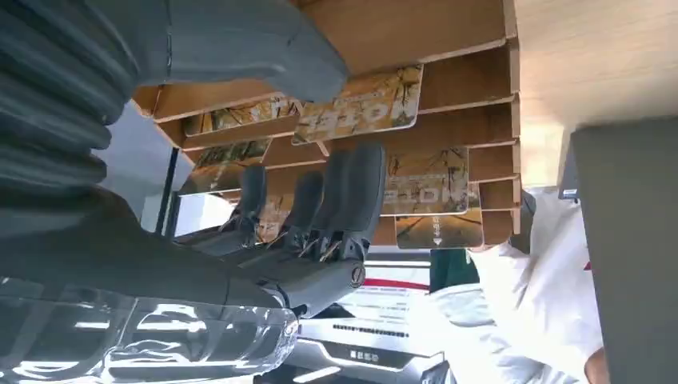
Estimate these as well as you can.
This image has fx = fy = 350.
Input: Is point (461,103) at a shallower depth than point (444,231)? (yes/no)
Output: Yes
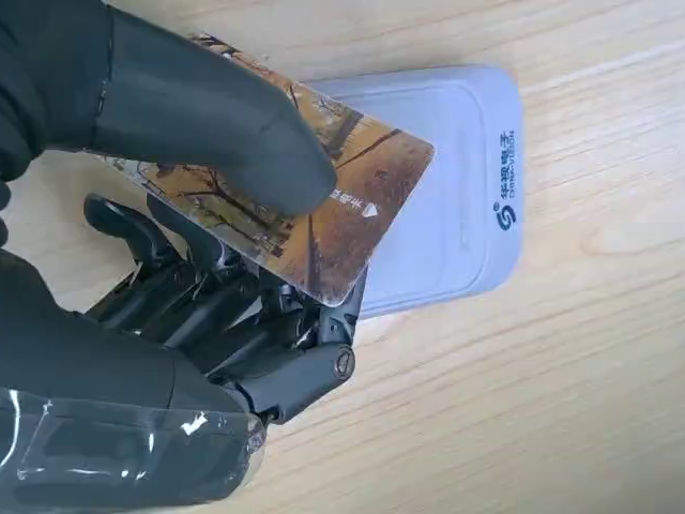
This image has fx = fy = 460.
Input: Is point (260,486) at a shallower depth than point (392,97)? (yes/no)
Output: No
